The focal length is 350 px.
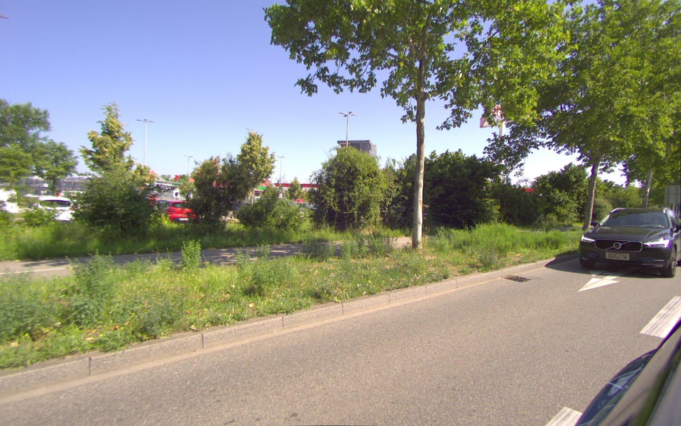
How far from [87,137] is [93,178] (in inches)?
292

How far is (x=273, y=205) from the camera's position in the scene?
15.1 metres

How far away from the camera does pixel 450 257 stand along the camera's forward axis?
29.4 feet

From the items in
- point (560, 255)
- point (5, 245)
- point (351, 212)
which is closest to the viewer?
point (5, 245)

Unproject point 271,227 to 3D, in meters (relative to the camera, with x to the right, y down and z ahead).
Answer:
(-2.71, 0.73, 14.90)

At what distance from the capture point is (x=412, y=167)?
20647 mm

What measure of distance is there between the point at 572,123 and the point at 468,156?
823cm

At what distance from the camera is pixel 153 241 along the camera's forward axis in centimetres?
1118

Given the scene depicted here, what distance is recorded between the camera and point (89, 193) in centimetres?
1091

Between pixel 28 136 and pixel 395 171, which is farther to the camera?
pixel 28 136

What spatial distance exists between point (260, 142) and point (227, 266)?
1587 centimetres

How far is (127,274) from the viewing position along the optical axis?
20.6 feet

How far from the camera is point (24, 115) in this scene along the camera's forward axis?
79683 mm

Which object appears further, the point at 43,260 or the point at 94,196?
the point at 94,196

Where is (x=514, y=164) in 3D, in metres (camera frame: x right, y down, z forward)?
(11.35, -2.70, 22.39)

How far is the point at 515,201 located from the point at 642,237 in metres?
20.9

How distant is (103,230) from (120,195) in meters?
1.31

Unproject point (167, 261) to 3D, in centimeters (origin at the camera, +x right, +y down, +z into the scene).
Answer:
(-427, 129, 893)

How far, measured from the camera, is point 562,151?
2158cm

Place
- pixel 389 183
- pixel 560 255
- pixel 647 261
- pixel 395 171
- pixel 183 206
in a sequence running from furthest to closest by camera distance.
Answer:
pixel 395 171
pixel 389 183
pixel 183 206
pixel 560 255
pixel 647 261

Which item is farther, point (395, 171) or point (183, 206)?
point (395, 171)

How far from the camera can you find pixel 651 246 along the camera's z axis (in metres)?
8.24

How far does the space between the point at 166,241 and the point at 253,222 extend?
3928 millimetres
